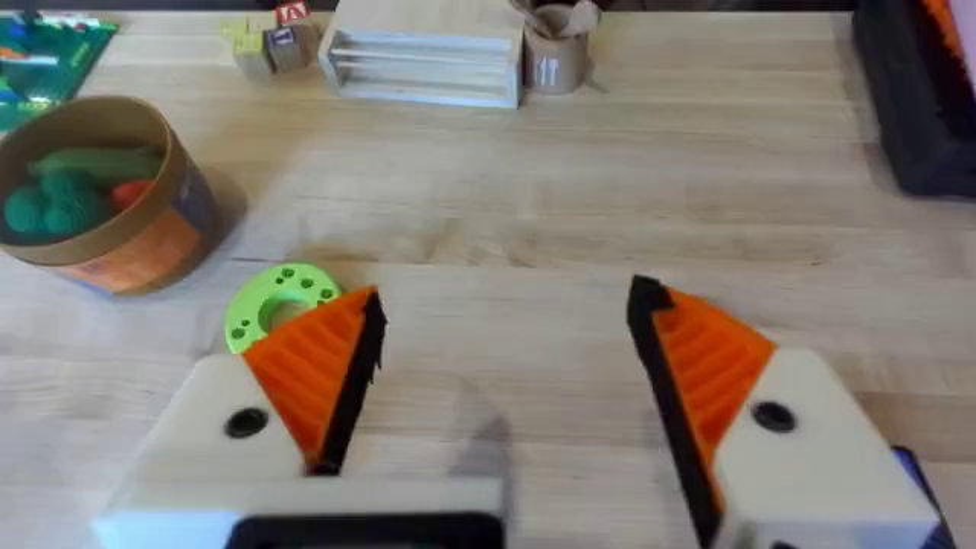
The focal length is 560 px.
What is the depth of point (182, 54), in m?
0.601
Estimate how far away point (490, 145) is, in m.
0.525
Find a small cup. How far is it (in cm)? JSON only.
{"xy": [552, 44], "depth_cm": 50.8}
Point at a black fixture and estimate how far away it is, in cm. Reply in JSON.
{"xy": [915, 92], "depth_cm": 46.6}
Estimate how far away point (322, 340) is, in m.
0.155
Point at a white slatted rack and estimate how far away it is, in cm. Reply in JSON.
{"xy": [420, 69], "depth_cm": 54.0}
